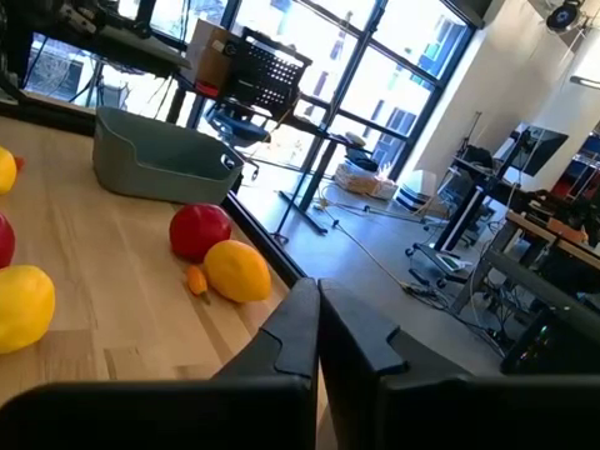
Input: After turning this image 90 degrees to the left, is the topmost tomato at pixel <200, 220> in the top or bottom half?
A) bottom B) top
Output: A)
Input: For the topmost tomato at pixel <200, 220> to come early in a sideways sweep across the picture, which side should the sweep start on, left or right?
A) right B) left
Output: B)
Input: If the camera pans left, will the lemon at pixel <6, 310> drift toward the middle of the frame?
A) no B) yes
Output: B)
Input: After mirroring the image top-to-bottom, which would appear higher, the topmost tomato at pixel <200, 220> or the lemon at pixel <6, 310>?
A) the topmost tomato B) the lemon
Output: B)
Input: First claim: the topmost tomato at pixel <200, 220> is closer to the camera than the lemon at pixel <6, 310>. Second claim: the lemon at pixel <6, 310> is closer to the camera than the topmost tomato at pixel <200, 220>. Which should be rejected, the first claim or the second claim?
A) the second claim B) the first claim
Output: B)
Input: In a y-up frame laid over the photo, is the y component of the offset vector from the topmost tomato at pixel <200, 220> toward the lemon at pixel <6, 310> positive or negative?
A) negative B) positive
Output: A)
